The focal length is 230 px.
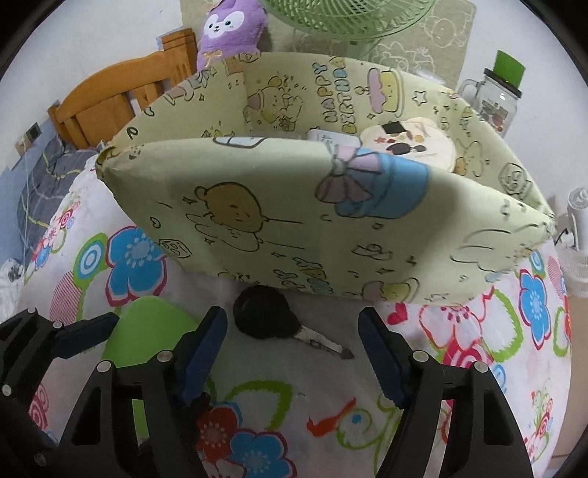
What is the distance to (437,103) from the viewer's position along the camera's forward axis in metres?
0.131

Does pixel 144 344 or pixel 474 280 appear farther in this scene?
pixel 144 344

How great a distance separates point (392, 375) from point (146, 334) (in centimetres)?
13.4

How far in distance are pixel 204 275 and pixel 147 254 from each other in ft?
0.183

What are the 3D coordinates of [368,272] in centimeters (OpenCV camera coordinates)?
(3.2, 0.9, 9.3)

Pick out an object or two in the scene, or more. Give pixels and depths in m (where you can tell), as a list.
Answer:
- cartoon-print fabric box [294, 220]: 0.068 m
- green fan [345, 18]
- green case [147, 330]: 0.112 m
- white card [330, 138]: 0.162 m
- glass jar [495, 99]
- black-headed key [264, 318]: 0.123 m

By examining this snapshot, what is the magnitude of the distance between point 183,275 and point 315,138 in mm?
142

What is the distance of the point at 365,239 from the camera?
0.239ft

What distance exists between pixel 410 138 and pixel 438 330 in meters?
0.140

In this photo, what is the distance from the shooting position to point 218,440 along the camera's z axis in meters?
0.089

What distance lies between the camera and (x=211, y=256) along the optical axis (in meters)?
0.107

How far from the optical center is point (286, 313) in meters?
0.125

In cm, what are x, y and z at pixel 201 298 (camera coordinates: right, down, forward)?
(-5.8, 2.9, 13.3)

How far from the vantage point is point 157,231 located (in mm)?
93

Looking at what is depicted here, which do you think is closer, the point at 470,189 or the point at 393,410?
the point at 470,189

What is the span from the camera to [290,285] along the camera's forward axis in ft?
0.396

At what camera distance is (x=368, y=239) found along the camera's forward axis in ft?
0.237
